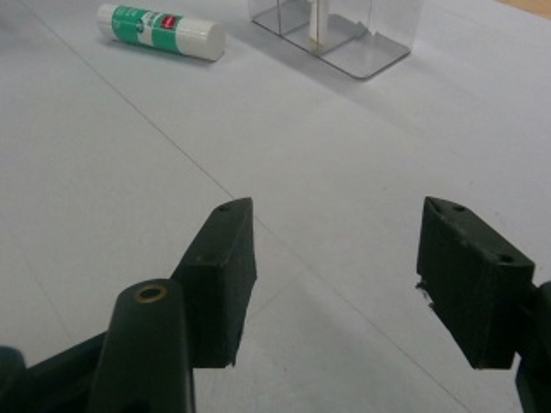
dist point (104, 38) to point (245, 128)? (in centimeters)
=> 16.5
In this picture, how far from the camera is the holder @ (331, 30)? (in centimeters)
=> 24.6
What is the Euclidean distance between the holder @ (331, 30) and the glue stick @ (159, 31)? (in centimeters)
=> 12.1
